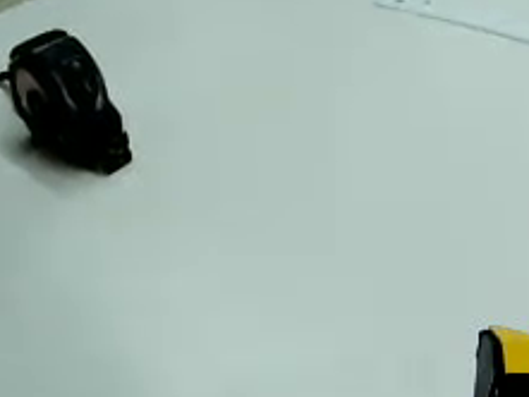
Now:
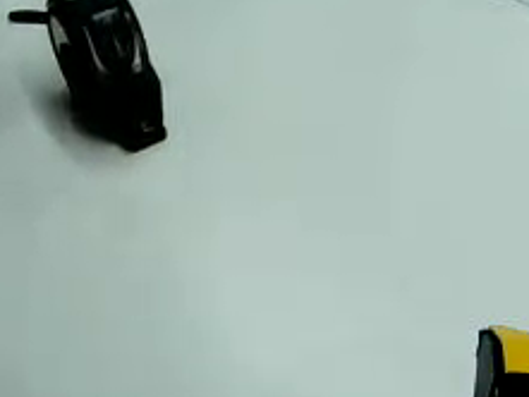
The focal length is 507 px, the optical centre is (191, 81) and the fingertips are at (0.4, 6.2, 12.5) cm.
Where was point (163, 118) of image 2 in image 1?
[128, 144]
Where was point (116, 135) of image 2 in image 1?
[89, 162]
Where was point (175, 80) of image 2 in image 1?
[129, 113]
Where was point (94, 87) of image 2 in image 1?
[66, 124]
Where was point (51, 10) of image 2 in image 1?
[17, 64]
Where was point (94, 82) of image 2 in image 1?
[67, 119]
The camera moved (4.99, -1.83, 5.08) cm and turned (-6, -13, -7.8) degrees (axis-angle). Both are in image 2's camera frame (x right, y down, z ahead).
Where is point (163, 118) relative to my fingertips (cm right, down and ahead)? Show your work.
In image 1: (128, 144)
Lens distortion: small
With the camera's turn undone = (128, 144) rotated by (6, 13, 7.8) degrees = (239, 89)
Disparity in x = 239 − 163 = 76 px
Pixels from centre = 239 − 191 = 48 px
Depth = (focal length × move right − pixels from centre × move ahead) ÷ disparity = (507 × 4.99 − 48 × 5.08) ÷ 76 = (2529.93 − 243.84) ÷ 76 = 2286.09 ÷ 76 = 30.1 cm
Right of the camera = (x − centre x) × depth ÷ focal length = (163 − 191) × 30.1 ÷ 507 = -1.7 cm
Down from the camera = (y − centre y) × depth ÷ focal length = (118 − 81) × 30.1 ÷ 507 = 2.2 cm
Offset = (right, down, depth) − fingertips = (-1.7, 2.2, 30.1) − (0.4, 6.2, 12.5) = (-2.1, -4.0, 17.6) cm
Between the fingers? no
